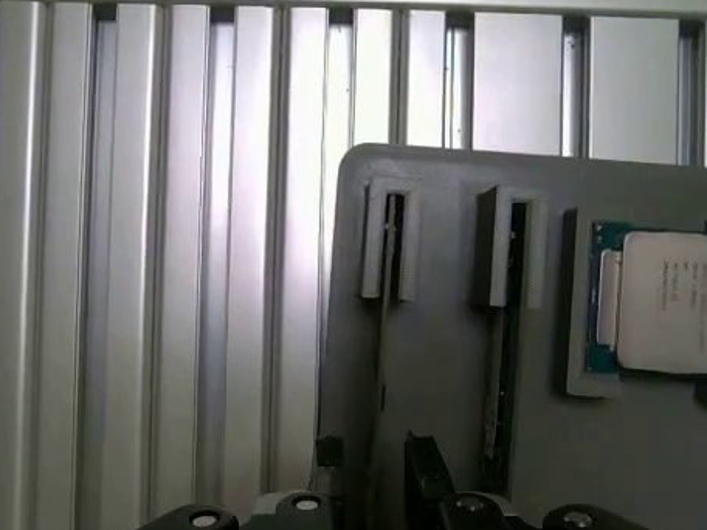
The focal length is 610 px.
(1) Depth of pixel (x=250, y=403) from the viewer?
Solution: 20.0 centimetres
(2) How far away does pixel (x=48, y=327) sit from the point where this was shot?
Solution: 19.9 centimetres
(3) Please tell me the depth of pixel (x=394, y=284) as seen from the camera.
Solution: 17.9 centimetres
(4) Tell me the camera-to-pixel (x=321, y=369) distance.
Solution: 20.0 centimetres
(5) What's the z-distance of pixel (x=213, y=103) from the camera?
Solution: 20.6 centimetres
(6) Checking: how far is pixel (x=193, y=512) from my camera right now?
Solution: 9.9 centimetres
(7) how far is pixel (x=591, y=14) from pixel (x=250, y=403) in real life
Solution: 17.5 centimetres
